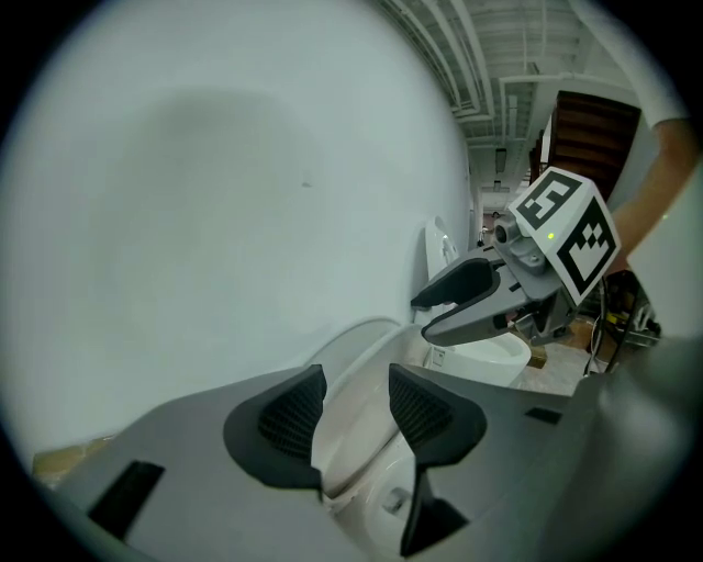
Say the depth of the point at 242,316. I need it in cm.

about 28.0 centimeters

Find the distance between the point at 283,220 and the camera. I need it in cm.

about 31.5 centimeters

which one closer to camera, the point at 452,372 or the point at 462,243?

the point at 452,372

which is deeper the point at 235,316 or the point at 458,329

the point at 235,316

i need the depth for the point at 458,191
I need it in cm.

about 150.6 centimeters

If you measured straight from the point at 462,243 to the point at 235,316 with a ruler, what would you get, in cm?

about 242.7 centimeters

